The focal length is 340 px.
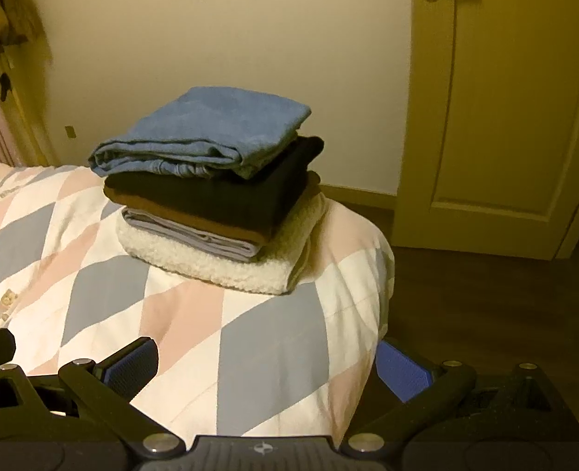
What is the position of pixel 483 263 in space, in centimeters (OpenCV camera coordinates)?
(75.4, 9.2, 119.1)

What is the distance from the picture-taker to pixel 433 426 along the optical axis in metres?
0.06

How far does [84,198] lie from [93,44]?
126.8 cm

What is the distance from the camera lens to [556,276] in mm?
1105

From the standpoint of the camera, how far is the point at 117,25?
1236 mm

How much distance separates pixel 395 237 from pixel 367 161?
0.36 metres

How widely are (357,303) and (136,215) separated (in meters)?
0.31

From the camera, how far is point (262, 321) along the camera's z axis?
0.36m

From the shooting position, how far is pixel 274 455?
0.166ft

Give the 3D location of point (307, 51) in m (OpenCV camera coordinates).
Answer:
(0.079, -0.699, 1.186)

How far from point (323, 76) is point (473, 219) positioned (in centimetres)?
77.3

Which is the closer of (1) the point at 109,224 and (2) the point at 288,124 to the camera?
(2) the point at 288,124

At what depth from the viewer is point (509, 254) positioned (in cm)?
120.7

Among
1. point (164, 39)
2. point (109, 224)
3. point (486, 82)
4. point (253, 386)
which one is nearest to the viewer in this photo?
point (253, 386)

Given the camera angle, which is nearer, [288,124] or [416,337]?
[288,124]

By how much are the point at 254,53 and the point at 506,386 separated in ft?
4.63

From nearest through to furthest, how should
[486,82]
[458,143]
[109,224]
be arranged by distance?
[109,224]
[486,82]
[458,143]

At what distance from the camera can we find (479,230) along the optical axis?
1.17 meters

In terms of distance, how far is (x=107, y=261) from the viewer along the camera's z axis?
0.48 m

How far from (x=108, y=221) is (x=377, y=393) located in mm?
780

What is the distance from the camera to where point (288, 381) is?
0.31 m

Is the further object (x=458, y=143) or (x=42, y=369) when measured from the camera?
(x=458, y=143)

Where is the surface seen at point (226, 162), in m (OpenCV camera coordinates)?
(-0.061, -0.071, 0.330)
